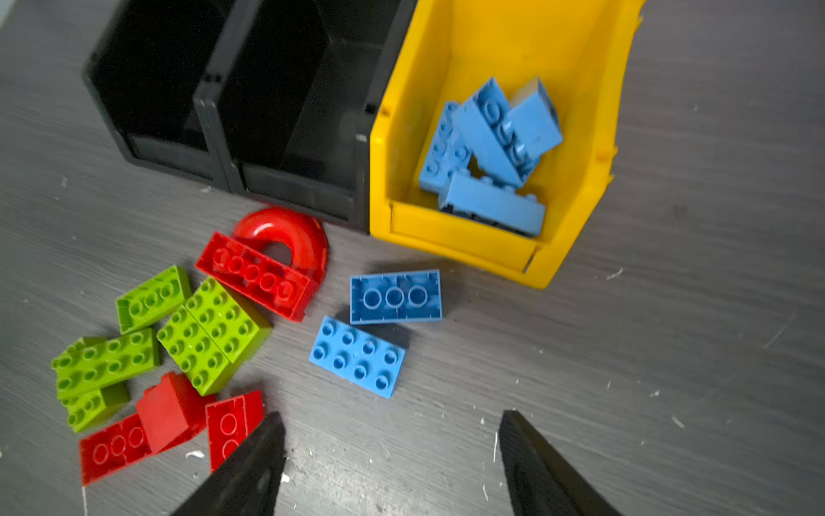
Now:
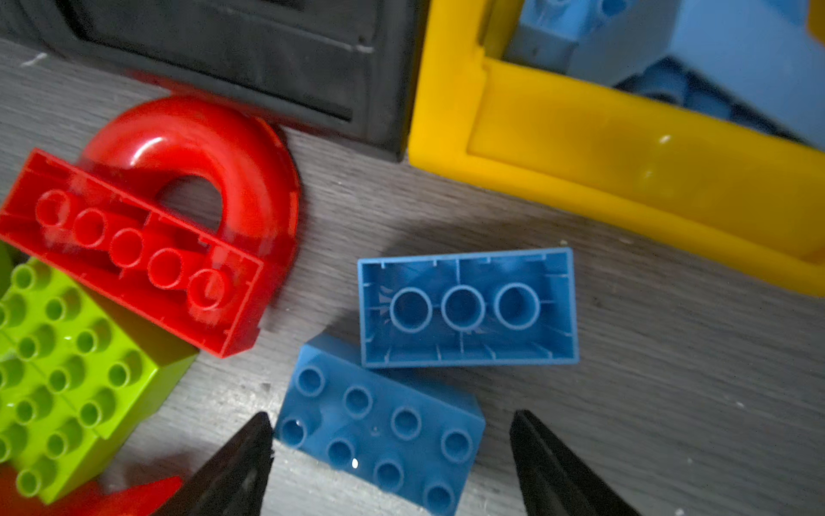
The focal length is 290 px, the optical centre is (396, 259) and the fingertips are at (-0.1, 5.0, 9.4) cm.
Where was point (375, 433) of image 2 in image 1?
[354, 354]
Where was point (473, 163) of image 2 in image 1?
[393, 236]
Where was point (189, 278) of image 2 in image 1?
[277, 286]
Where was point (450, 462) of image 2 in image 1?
[387, 366]
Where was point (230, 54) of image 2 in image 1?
[302, 196]
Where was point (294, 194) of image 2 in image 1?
[325, 249]
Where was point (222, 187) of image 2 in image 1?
[292, 246]
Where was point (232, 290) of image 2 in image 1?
[295, 290]
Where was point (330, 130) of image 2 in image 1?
[340, 223]
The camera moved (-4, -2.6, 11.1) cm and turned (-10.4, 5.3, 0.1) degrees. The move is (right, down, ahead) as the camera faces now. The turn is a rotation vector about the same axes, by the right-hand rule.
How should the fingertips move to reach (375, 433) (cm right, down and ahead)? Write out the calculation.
In image 1: (354, 354)
Lens distortion: small
With the camera's turn undone = (354, 354) rotated by (10.4, -5.3, -0.1) degrees = (329, 300)
Disparity in y = 300 - 433 = -133 px
Pixels from centre = 300 - 259 = 41 px
Depth = (focal length × move down - pixels from centre × move ahead) / disparity = (290 × (-2.6) - 41 × 11.1) / (-133) = (-754 - 455.1) / (-133) = -1209.1 / (-133) = 9.1 cm
Right of the camera ≈ -0.6 cm
Down from the camera ≈ 5.1 cm
Offset = (right, down, depth) - fingertips = (-0.6, 5.1, 9.1) - (-0.1, 5.0, 9.4) = (-0.5, 0.1, -0.3) cm
Between the fingers? yes
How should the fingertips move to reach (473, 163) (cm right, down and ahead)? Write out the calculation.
In image 1: (393, 236)
Lens distortion: small
With the camera's turn undone = (393, 236) rotated by (10.4, -5.3, -0.1) degrees = (365, 181)
Disparity in x = 365 - 473 = -108 px
Pixels from centre = 365 - 396 = -31 px
Depth = (focal length × move right - pixels from centre × move ahead) / disparity = (290 × (-4) - (-31) × 11.1) / (-108) = (-1160 - (-344.1)) / (-108) = -815.9 / (-108) = 7.6 cm
Right of the camera = (x - centre x) × depth / focal length = (473 - 396) × 7.6 / 290 = 2.0 cm
Down from the camera = (y - centre y) × depth / focal length = (163 - 259) × 7.6 / 290 = -2.5 cm
Offset = (right, down, depth) - fingertips = (2.0, -2.5, 7.6) - (-0.1, 5.0, 9.4) = (2.1, -7.5, -1.8) cm
Between the fingers? no
